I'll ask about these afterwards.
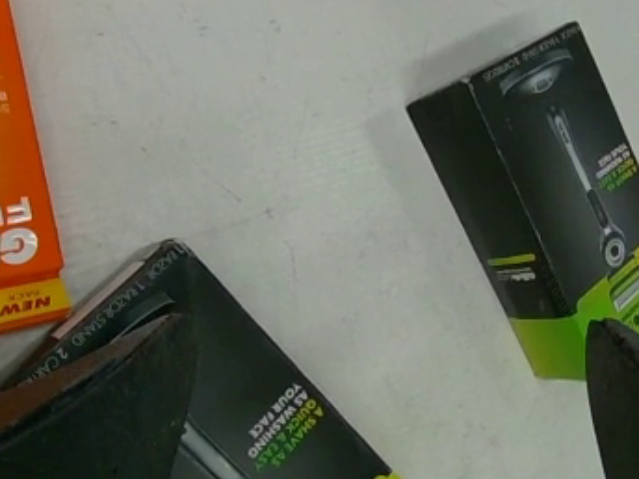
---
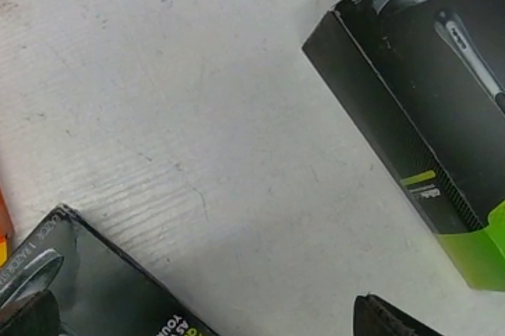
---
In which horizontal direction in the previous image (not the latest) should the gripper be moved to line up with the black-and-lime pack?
Right.
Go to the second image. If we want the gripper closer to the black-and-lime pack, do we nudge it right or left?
Right.
